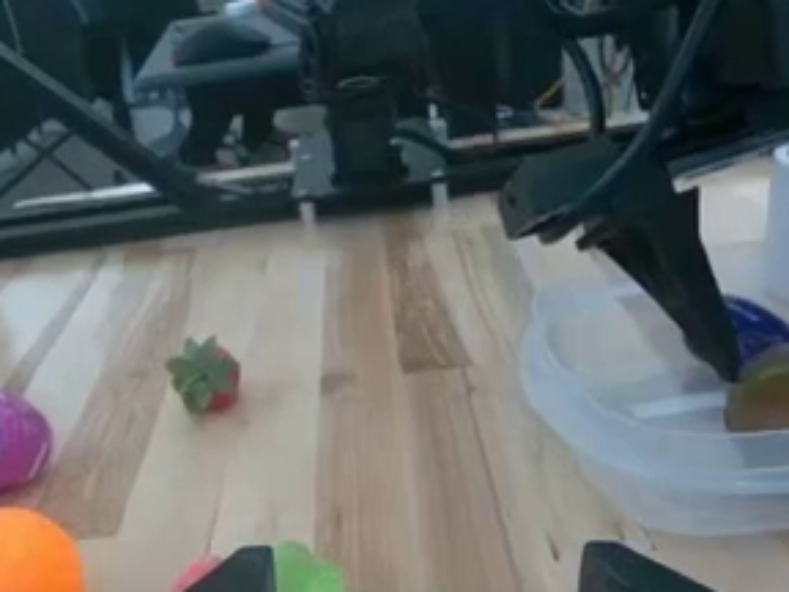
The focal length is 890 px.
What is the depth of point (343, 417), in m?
0.446
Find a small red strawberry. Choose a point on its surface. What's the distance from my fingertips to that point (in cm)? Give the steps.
Where the fingertips would meet: at (433, 578), depth ≈ 10.9 cm
Small red strawberry: at (206, 368), depth ≈ 45.9 cm
Forward = object depth - fingertip depth = 45.9 - 10.9 = 35.0 cm
Right of the fingertips ≈ -8.2 cm
Down from the fingertips ≈ -4.8 cm
Distance = √(forward² + right² + down²) = √(35.0² + (-8.2)² + (-4.8)²) = 36.3 cm
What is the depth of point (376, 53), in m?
0.658
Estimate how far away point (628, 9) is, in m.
0.327
